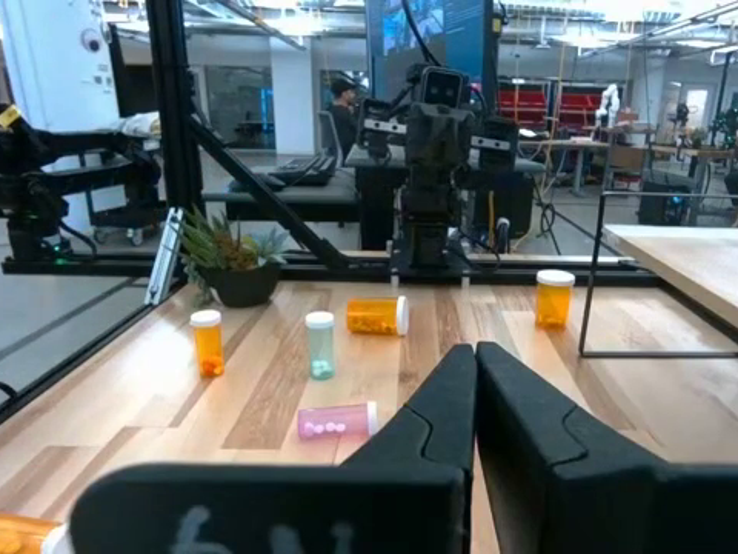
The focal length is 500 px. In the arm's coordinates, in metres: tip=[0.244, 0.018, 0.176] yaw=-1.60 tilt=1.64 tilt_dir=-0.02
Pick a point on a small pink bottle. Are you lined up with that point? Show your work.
Small pink bottle: at (340, 420)
Going straight down, the gripper lands: below the image
Gap right in the image ≈ -0.085 m
Gap up in the image ≈ 0.275 m
Image right, in the arm's axes = (cos(yaw), sin(yaw)) = (cos(-1.60), sin(-1.60)) = (-0.029, -1.000)
Image up, in the arm's axes = (-sin(yaw), cos(yaw)) = (1.000, -0.029)
Move = gap right × image right + gap up × image up = -0.085 × (-0.029, -1.000) + 0.275 × (1.000, -0.029) = (0.277, 0.077) m
Goal = tip + move = (0.244, 0.018) + (0.277, 0.077) = (0.521, 0.095) m
Distance to move = √(0.277² + 0.077²) = 0.288 m
Lined up (within 0.02 m)? 0.288 ≥ 0.02, so no
